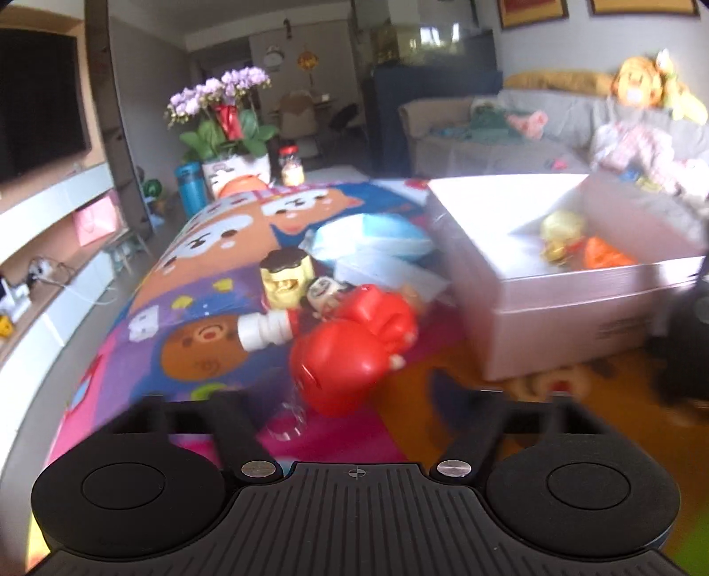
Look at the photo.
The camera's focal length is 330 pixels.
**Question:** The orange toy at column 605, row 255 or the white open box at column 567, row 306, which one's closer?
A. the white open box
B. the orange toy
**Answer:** A

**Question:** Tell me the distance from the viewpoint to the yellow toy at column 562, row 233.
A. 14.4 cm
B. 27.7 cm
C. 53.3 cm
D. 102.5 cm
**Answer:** B

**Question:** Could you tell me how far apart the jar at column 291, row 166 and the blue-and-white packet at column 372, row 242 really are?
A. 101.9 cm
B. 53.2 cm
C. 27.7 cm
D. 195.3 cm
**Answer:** A

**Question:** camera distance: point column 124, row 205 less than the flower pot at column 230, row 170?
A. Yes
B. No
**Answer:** B

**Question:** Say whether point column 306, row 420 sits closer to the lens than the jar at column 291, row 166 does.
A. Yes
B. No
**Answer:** A

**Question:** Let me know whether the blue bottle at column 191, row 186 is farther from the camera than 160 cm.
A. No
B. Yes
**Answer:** A

